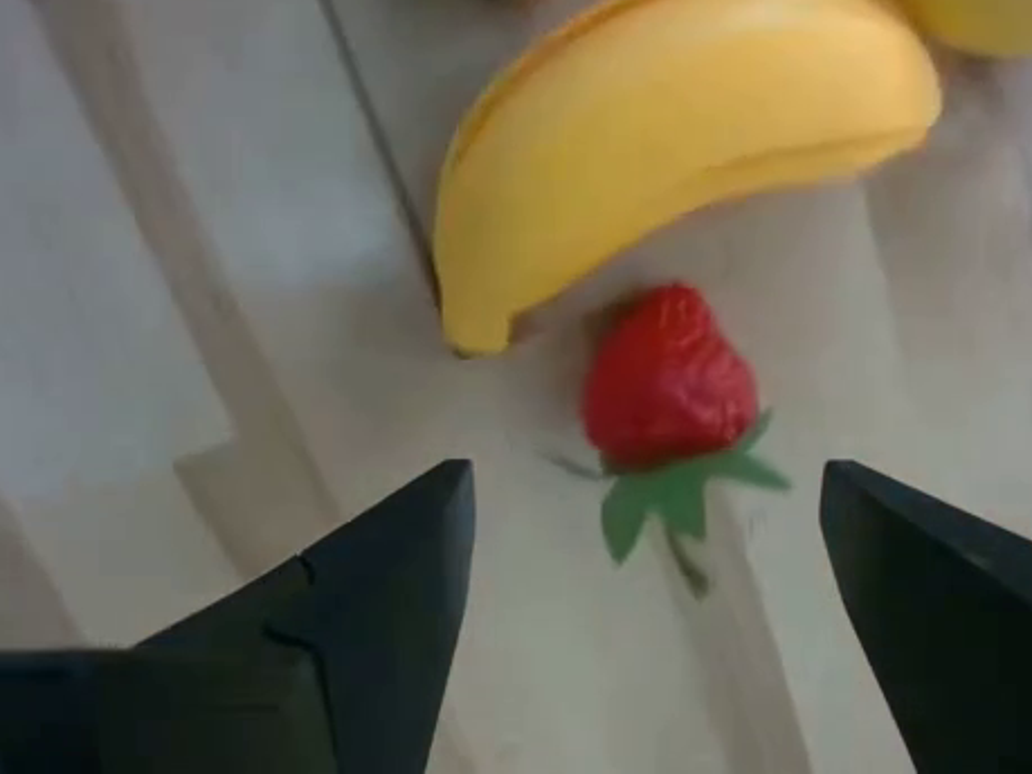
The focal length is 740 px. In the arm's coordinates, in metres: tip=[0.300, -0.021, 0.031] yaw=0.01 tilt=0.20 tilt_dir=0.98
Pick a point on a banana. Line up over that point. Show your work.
Banana: at (684, 113)
Going straight down, the gripper lands at: (646, 453)
Gap right in the image ≈ 0.005 m
Gap up in the image ≈ 0.056 m
Image right, in the arm's axes = (cos(yaw), sin(yaw)) = (cos(0.01), sin(0.01)) = (1.000, 0.010)
Image up, in the arm's axes = (-sin(yaw), cos(yaw)) = (-0.010, 1.000)
Move = gap right × image right + gap up × image up = 0.005 × (1.000, 0.010) + 0.056 × (-0.010, 1.000) = (0.004, 0.056) m
Target = tip + move = (0.300, -0.021) + (0.004, 0.056) = (0.304, 0.035) m
Length of the move = √(0.004² + 0.056²) = 0.056 m
Already lined up (within 0.02 m)? 0.056 ≥ 0.02, so no
